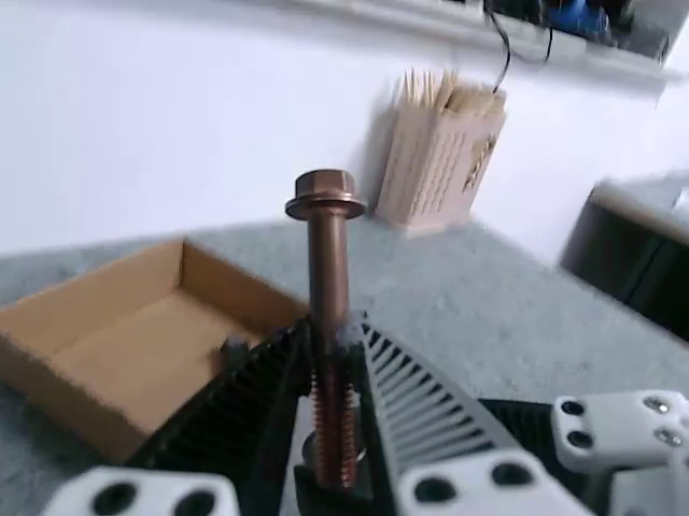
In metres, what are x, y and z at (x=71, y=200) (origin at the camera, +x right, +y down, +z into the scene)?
(-0.239, -0.050, 0.427)

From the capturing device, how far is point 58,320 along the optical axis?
1.068 ft

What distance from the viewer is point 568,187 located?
3.180ft

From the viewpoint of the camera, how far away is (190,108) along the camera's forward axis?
1.464ft

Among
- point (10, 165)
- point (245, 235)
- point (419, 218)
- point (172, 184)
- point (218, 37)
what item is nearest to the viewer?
point (10, 165)

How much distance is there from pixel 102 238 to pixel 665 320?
115.6 centimetres

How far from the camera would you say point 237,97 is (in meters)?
0.468

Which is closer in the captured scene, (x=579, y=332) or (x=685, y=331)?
(x=579, y=332)

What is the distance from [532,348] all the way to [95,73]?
1.494 ft

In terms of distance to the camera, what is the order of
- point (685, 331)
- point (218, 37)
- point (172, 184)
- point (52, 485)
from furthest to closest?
point (685, 331) → point (172, 184) → point (218, 37) → point (52, 485)

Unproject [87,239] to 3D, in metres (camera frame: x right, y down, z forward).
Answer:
(-0.239, -0.017, 0.454)

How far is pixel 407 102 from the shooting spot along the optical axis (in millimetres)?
576

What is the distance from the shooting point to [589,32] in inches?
29.31

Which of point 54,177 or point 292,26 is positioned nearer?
point 54,177

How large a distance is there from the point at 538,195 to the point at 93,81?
770 mm

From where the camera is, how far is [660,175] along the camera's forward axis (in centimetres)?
122.8

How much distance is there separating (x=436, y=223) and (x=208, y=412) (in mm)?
581

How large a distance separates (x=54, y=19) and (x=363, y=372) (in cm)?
38.3

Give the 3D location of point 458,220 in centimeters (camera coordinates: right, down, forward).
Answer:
(15.9, -5.2, 67.8)

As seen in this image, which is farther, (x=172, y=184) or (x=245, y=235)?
(x=245, y=235)

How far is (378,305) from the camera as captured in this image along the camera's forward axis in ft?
1.560

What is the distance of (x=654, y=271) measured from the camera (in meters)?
1.081

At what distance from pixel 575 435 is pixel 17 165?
432 millimetres
